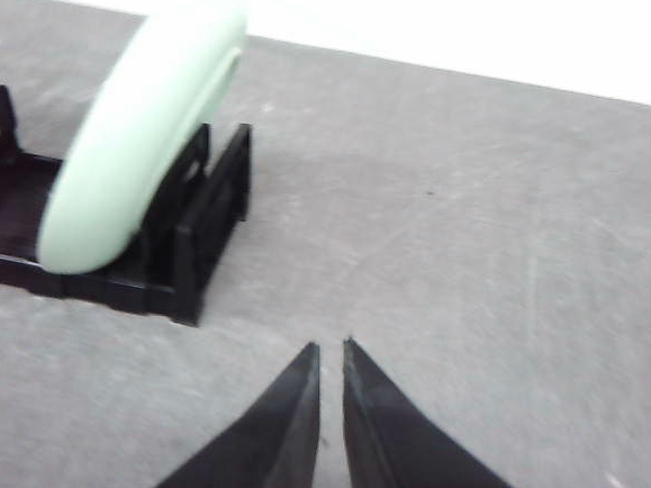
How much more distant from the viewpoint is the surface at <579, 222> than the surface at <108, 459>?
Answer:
About 197 millimetres.
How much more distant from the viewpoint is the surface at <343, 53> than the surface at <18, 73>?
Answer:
About 147 millimetres.
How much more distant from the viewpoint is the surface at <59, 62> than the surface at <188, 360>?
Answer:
About 251 millimetres.
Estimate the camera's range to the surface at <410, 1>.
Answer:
About 623 millimetres.
